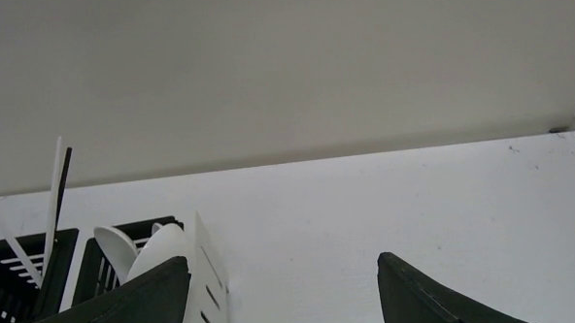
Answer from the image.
- Left/right offset of the white stick at (49, 240) with respect to the end effector?
A. right by 0.205 m
B. left by 0.205 m
- B. left by 0.205 m
- In the approach direction, what's the distance between the fingertips and the black container at (15, 302)?
A. 0.260 m
B. 0.055 m
C. 0.092 m
D. 0.155 m
- C. 0.092 m
- What's the remaining forward stroke to the white stick at (49, 240)?
A. 0.059 m
B. 0.110 m
- B. 0.110 m
- How far must I translate sideways so my jaws align with the black container at (15, 302)?
A. left by 0.270 m
B. right by 0.270 m
- A. left by 0.270 m
